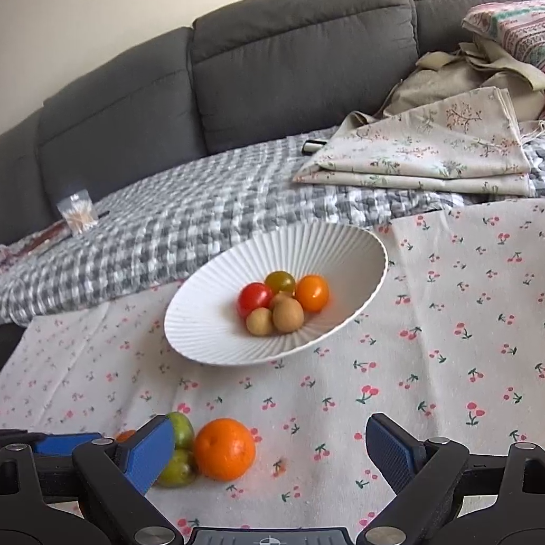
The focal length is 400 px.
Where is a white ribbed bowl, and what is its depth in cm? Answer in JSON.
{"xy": [204, 329], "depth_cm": 36.8}
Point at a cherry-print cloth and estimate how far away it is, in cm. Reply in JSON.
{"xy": [509, 325], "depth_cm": 26.4}
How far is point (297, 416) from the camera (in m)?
0.279
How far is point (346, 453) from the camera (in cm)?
23.9
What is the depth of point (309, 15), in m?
0.723
